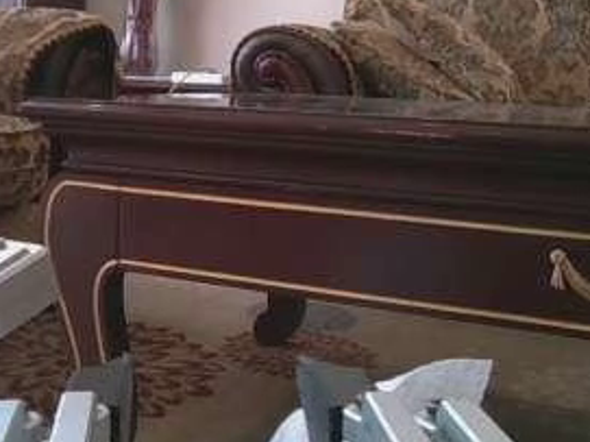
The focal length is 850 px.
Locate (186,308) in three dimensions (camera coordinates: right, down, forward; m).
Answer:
(-0.251, 0.199, 1.949)

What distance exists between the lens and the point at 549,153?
83.7 centimetres

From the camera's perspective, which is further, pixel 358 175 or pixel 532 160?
pixel 358 175

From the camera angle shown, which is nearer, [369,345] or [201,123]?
[201,123]

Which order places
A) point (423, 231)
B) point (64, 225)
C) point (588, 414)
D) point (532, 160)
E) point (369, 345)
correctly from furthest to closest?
point (369, 345) > point (588, 414) > point (64, 225) > point (423, 231) > point (532, 160)

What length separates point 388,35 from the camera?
2157 mm

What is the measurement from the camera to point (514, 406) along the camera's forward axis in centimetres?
150.2

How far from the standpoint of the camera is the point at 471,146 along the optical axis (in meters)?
0.86

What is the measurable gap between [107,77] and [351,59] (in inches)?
24.54

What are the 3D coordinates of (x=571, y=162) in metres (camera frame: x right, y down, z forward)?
(0.255, -0.056, 0.837)

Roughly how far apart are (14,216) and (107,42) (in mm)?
469

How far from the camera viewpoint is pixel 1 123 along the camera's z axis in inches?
59.40

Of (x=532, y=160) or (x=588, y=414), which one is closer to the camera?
(x=532, y=160)

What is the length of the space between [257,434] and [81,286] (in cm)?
40.8

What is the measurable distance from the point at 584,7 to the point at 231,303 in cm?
131.8

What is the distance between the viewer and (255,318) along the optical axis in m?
1.75

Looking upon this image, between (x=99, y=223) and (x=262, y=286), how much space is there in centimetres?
22.2

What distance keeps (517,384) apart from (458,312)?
2.455ft

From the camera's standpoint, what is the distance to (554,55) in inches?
97.22

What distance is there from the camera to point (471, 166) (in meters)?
0.87

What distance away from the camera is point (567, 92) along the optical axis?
2.40 metres

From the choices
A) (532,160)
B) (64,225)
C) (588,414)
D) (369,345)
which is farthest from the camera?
(369,345)

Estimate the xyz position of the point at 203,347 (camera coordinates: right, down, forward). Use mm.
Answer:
(-182, 248, 1683)
